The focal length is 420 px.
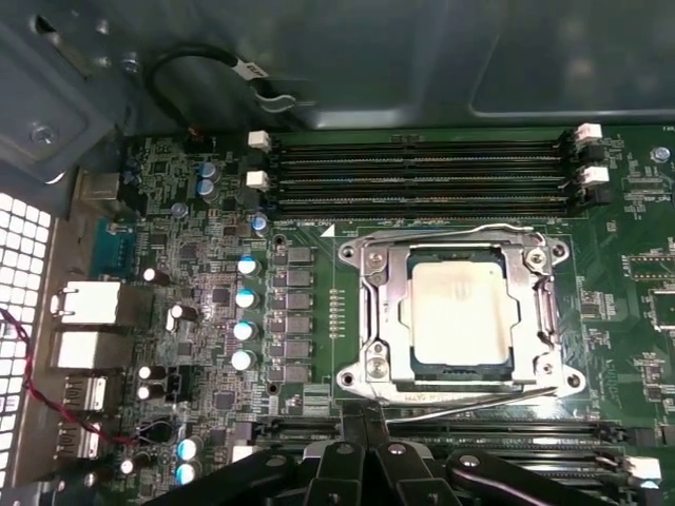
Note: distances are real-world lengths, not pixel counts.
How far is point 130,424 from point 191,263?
0.244ft

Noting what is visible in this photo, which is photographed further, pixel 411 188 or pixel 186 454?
pixel 411 188

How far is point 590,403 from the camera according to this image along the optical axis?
0.558 feet

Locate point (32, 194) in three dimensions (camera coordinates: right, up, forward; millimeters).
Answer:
(-114, 24, 154)

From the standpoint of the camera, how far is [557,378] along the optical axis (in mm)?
169

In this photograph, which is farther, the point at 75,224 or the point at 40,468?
the point at 75,224

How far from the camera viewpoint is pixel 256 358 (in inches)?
7.19

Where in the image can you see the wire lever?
(496, 402)

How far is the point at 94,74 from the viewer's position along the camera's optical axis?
14.7 centimetres

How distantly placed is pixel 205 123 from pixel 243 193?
0.04 m

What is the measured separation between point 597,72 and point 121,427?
24.7 cm

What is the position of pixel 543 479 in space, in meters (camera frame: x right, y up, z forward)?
(0.048, -0.052, 0.096)

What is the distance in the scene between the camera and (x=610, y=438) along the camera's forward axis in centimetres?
15.8

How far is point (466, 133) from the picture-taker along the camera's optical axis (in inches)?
7.90

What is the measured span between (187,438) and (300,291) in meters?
0.08

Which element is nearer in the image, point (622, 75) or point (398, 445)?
point (398, 445)

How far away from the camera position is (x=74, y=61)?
13.5 cm

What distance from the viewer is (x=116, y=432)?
0.18m
